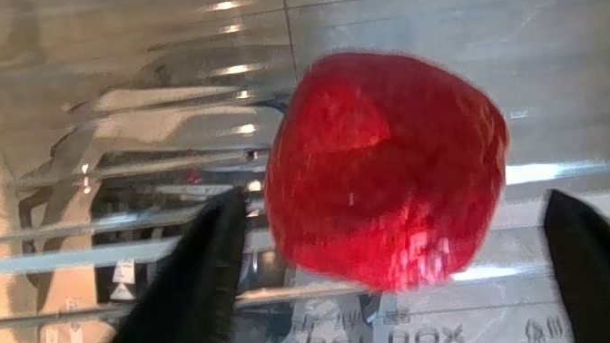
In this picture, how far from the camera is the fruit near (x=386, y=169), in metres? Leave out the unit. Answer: 0.16
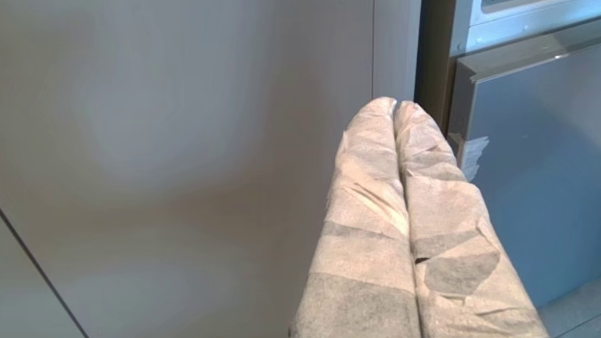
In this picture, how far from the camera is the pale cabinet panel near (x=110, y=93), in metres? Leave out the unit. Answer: 0.52
